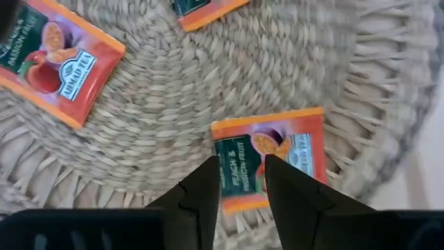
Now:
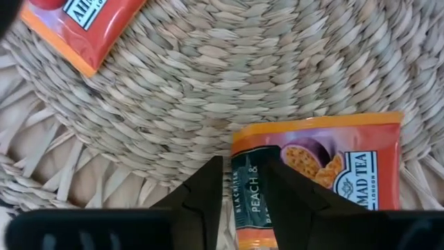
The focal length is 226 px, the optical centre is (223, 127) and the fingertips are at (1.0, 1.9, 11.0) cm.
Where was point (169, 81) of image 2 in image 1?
[130, 123]
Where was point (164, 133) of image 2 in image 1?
[133, 158]
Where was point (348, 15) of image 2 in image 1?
[231, 63]
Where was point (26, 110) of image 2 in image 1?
[37, 160]
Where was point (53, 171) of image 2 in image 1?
[59, 200]
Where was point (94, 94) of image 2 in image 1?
[83, 140]
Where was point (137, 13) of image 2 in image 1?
[103, 86]
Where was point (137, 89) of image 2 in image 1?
[110, 132]
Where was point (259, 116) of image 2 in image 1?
[192, 134]
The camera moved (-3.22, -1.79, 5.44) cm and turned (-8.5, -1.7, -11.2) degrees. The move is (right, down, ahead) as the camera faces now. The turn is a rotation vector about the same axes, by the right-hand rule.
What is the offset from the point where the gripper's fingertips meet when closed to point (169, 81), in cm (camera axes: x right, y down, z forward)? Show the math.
In image 1: (130, 123)
Lens distortion: small
Without the rotation = (130, 123) rotated by (8.5, 1.7, 11.2) degrees = (142, 72)
Disparity in x = 142 − 169 = -27 px
Pixels from centre = 142 − 223 = -81 px
Depth = (focal length × move right − pixels from centre × move ahead) ÷ disparity = (226 × (-3.22) − (-81) × 5.44) ÷ (-27) = (-727.72 − (-440.64)) ÷ (-27) = -287.08 ÷ (-27) = 10.6 cm
Right of the camera = (x − centre x) × depth ÷ focal length = (169 − 223) × 10.6 ÷ 226 = -2.5 cm
Down from the camera = (y − centre y) × depth ÷ focal length = (81 − 127) × 10.6 ÷ 226 = -2.2 cm
From the fingertips = (right, down, depth) − fingertips = (-2.5, -2.2, 10.6) − (1.0, 1.9, 11.0) = (-3.5, -4.1, -0.4) cm
Between the fingers? no
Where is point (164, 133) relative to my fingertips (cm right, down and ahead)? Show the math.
In image 1: (133, 158)
Lens distortion: small
Without the rotation = (133, 158) rotated by (8.5, 1.7, 11.2) degrees = (140, 107)
Disparity in y = 107 − 133 = -26 px
Pixels from centre = 107 − 127 = -20 px
Depth = (focal length × move down − pixels from centre × move ahead) ÷ disparity = (226 × (-1.79) − (-20) × 5.44) ÷ (-26) = (-404.54 − (-108.8)) ÷ (-26) = -295.74 ÷ (-26) = 11.4 cm
Right of the camera = (x − centre x) × depth ÷ focal length = (164 − 223) × 11.4 ÷ 226 = -3.0 cm
Down from the camera = (y − centre y) × depth ÷ focal length = (133 − 127) × 11.4 ÷ 226 = 0.3 cm
From the fingertips = (right, down, depth) − fingertips = (-3.0, 0.3, 11.4) − (1.0, 1.9, 11.0) = (-4.0, -1.6, 0.4) cm
Between the fingers? maybe
